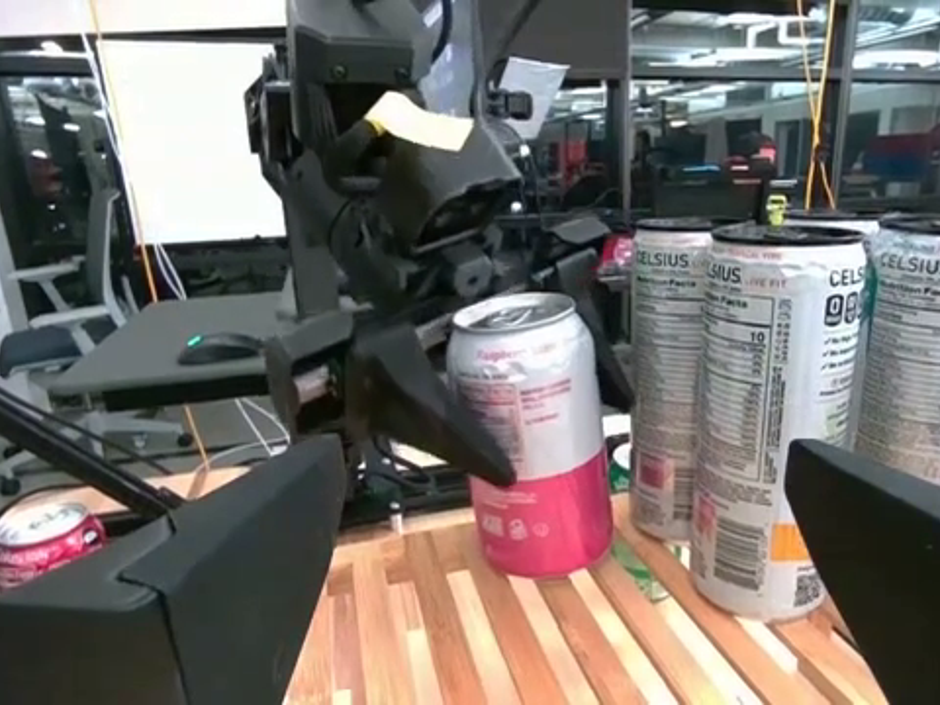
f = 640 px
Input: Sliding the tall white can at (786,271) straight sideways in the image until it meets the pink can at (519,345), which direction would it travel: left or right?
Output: left
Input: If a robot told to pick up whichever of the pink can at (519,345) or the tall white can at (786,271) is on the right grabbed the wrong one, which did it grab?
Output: the pink can
